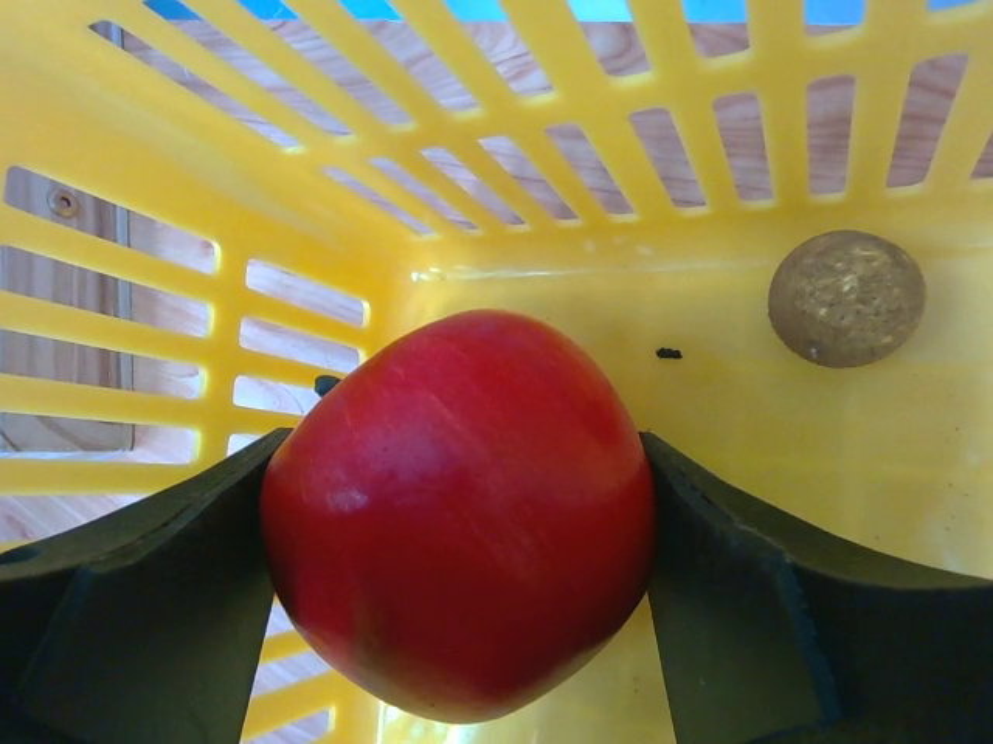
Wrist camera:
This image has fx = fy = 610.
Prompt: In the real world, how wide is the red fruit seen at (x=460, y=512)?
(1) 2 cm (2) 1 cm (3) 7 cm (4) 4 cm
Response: (3)

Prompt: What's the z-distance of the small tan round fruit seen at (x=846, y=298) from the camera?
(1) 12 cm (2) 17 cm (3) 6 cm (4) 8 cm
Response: (1)

